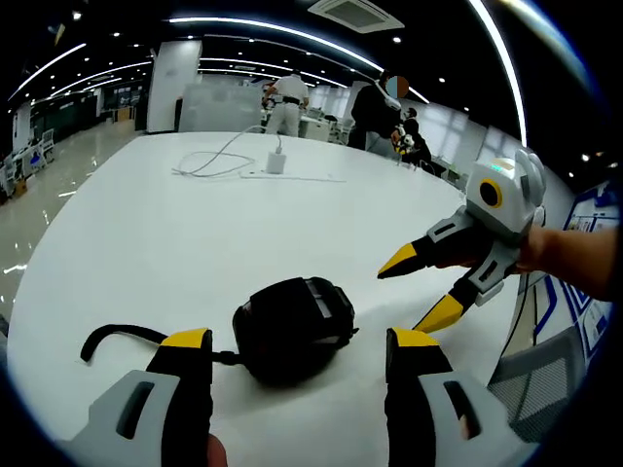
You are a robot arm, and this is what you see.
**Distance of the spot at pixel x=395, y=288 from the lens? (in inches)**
~10.4 inches

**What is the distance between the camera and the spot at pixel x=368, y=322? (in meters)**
~0.211 meters

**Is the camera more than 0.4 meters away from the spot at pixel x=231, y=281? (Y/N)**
N

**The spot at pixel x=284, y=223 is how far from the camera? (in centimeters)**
~33.2 centimeters

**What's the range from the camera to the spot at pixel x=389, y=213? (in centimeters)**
~47.5 centimeters

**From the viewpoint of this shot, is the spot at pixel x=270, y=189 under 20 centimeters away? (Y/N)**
N

